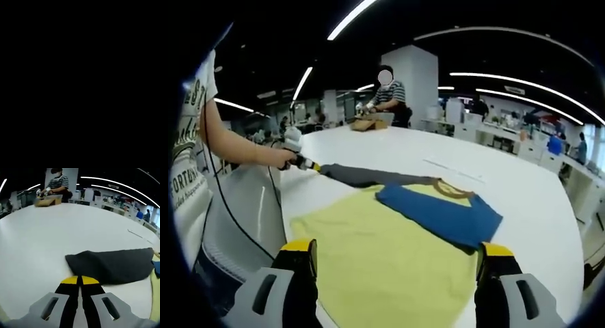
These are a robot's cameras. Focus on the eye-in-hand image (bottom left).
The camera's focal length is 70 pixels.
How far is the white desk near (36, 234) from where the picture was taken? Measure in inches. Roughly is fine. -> 10 in
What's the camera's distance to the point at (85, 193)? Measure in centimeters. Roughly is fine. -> 186 cm
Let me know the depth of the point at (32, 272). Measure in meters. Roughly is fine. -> 0.13 m
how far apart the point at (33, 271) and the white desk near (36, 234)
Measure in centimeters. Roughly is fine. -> 18 cm
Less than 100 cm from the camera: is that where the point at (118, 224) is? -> yes
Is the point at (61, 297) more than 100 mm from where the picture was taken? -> no
